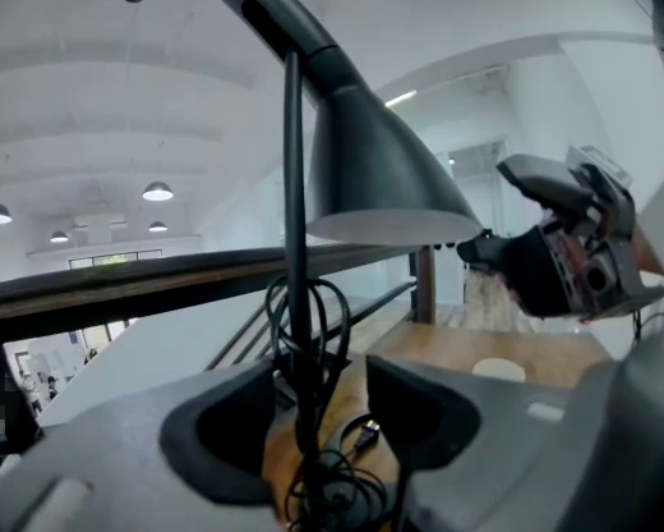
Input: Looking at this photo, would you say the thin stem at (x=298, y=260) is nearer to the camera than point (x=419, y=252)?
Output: Yes
